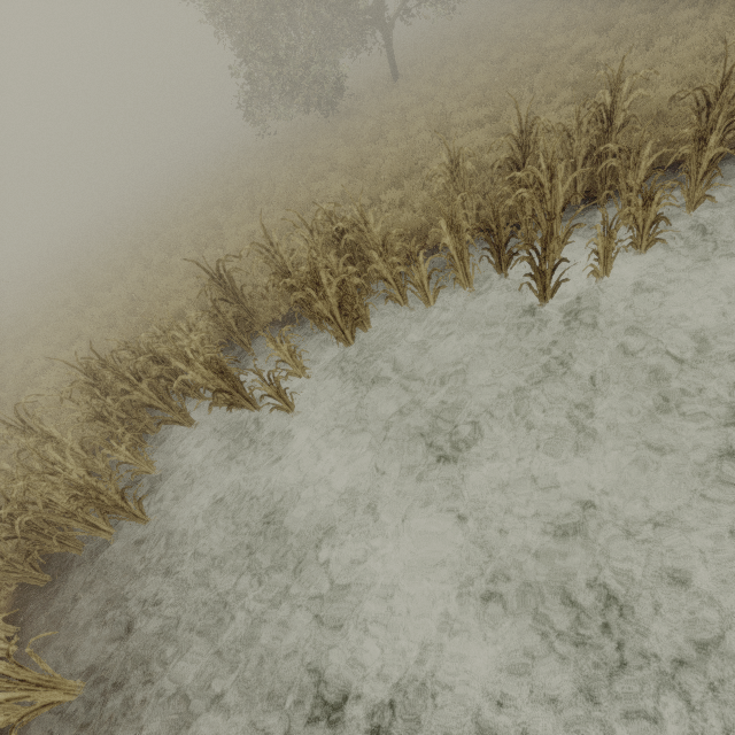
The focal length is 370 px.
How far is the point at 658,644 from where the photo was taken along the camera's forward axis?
111 inches

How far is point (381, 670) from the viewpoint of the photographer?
3.36 meters

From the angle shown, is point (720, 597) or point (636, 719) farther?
point (720, 597)

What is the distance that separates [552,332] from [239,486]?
506 cm

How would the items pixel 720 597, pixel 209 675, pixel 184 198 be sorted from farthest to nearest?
pixel 184 198
pixel 209 675
pixel 720 597

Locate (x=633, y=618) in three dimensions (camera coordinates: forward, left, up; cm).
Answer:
(298, -216, -204)

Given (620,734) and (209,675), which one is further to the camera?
(209,675)

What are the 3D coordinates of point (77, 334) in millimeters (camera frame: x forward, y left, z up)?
(12445, 9820, 1108)

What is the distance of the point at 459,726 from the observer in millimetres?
2934

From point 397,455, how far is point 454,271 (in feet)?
9.73

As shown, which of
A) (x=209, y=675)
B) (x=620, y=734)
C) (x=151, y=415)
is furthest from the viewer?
(x=151, y=415)

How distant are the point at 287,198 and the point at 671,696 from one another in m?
14.5

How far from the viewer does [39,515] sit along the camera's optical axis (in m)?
4.95

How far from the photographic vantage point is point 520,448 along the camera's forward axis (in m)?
4.26

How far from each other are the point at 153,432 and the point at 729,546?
8.29 m

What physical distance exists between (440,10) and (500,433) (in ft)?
89.5

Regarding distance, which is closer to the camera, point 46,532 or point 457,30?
point 46,532

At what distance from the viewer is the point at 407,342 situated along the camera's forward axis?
6.14m

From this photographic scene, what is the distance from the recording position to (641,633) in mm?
2906

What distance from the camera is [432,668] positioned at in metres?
3.23

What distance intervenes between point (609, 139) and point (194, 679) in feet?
28.7

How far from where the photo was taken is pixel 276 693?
354cm

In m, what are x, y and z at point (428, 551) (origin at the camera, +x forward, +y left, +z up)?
(3.89, -0.65, -1.95)
